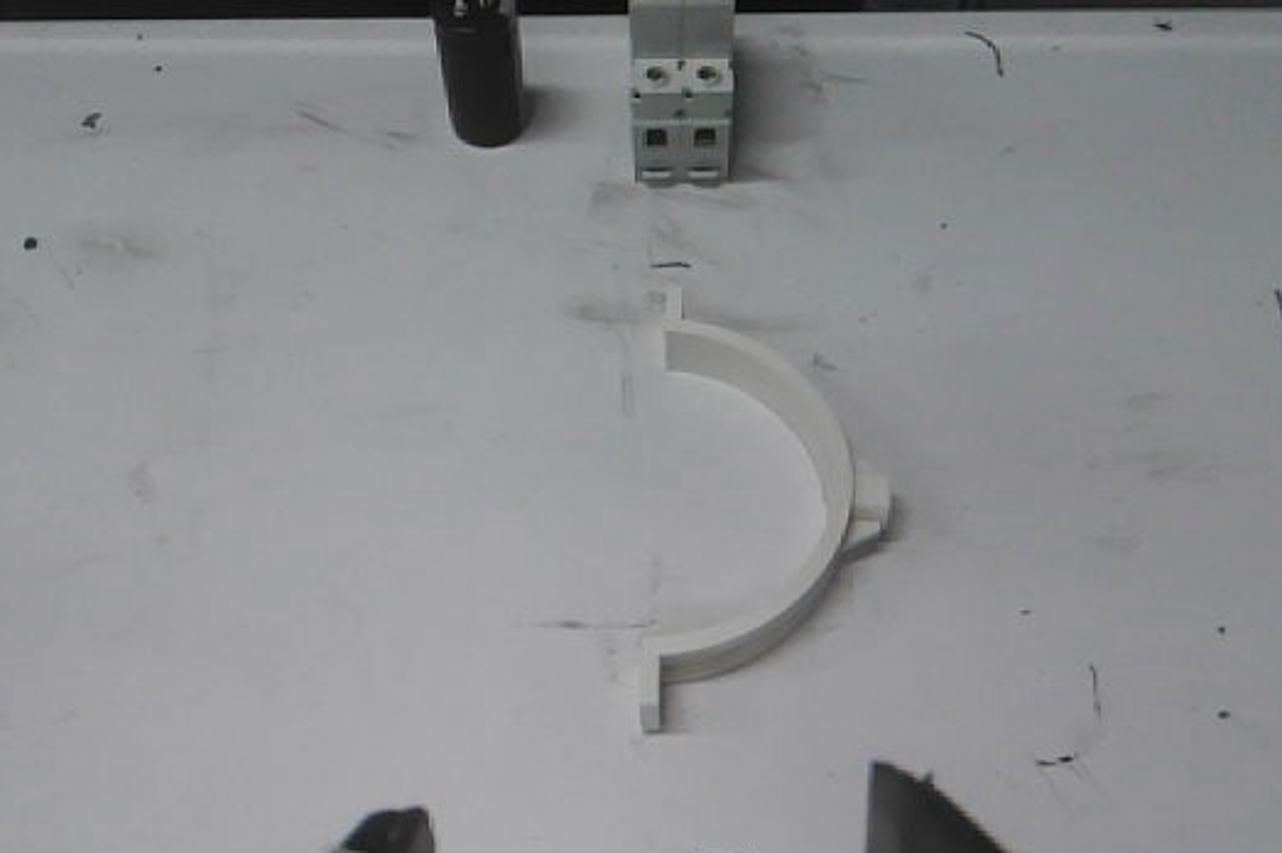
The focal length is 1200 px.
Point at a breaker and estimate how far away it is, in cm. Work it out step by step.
Position in the image: (694, 50)
Edges: (631, 93), (734, 93)
Apparent size = 734 - 631 = 103 px
Actual size ~ 3.5 cm
Depth = focal length * actual size / apparent size = 1200 * 3.5 / 103 = 40.8 cm
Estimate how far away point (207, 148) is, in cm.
46.6
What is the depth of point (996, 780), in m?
0.34
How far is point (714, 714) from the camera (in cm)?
34.9
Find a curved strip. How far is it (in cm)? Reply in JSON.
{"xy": [677, 655], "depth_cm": 34.5}
